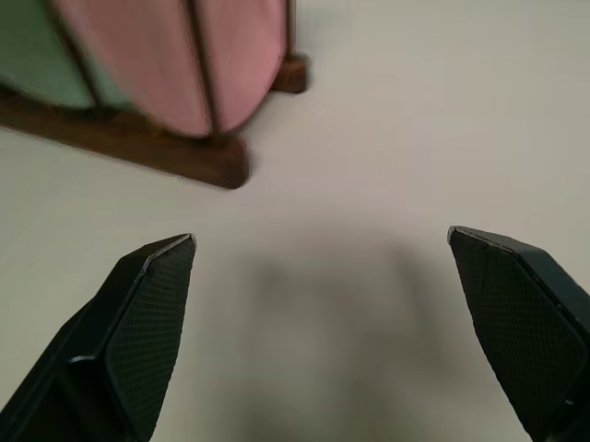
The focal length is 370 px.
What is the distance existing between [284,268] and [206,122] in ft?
0.261

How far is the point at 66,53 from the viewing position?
0.179m

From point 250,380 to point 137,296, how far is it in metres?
0.063

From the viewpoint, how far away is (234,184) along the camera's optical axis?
195 mm

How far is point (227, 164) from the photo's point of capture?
0.190 meters

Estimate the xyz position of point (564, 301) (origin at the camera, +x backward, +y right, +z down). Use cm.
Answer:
(-6.2, 4.7, 1.4)

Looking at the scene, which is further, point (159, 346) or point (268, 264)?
point (268, 264)

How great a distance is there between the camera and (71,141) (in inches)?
8.68

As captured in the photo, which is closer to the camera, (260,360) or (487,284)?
(487,284)

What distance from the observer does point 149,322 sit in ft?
0.233

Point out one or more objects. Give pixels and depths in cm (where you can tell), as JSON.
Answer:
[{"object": "rack rail", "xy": [138, 144], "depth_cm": 20.3}, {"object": "pink plate", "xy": [230, 55]}]

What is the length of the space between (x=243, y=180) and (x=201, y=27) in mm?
79

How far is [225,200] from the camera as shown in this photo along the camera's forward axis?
19.1 cm

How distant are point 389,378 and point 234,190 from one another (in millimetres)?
122

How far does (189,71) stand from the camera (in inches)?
5.99

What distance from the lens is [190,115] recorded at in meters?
0.168

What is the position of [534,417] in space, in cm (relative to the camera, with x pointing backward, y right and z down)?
(-6.7, 4.6, 3.7)

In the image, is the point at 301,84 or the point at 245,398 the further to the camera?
the point at 301,84
